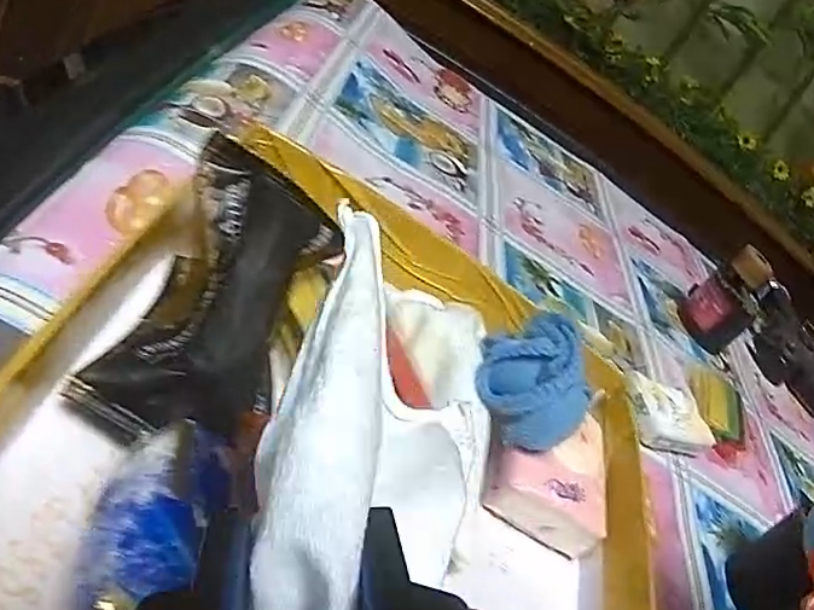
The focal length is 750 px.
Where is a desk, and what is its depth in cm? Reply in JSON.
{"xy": [528, 175], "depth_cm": 62.8}
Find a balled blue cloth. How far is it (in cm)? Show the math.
Location: (534, 381)
Edges: (518, 332), (558, 446)
Size in pixels = √((558 − 518)² + (446 − 332)²) = 121 px
Actual size ≈ 5.0 cm
Distance = focal length × actual size ÷ size in pixels = 750 × 5.0 ÷ 121 = 31.0 cm
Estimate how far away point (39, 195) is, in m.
0.302
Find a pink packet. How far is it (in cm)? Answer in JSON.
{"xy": [546, 495], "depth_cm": 28.7}
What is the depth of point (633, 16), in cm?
129.4
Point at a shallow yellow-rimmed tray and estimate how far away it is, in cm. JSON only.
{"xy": [624, 513], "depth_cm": 29.7}
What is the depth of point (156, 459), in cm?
20.2
